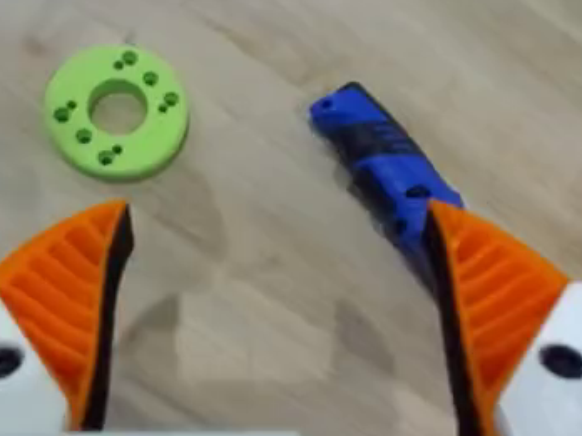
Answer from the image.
In this photo, of point (484, 82) and point (306, 253), the one closer to the camera is point (306, 253).
The Euclidean distance from point (226, 346) to point (398, 400) measures 7.9 centimeters.
In camera coordinates, point (253, 211) has a depth of 28.0 centimeters.
The distance between the lens and point (231, 239) is 27.5 centimeters.
Measured point to point, point (122, 20) and point (306, 253) are 14.3 centimeters apart.
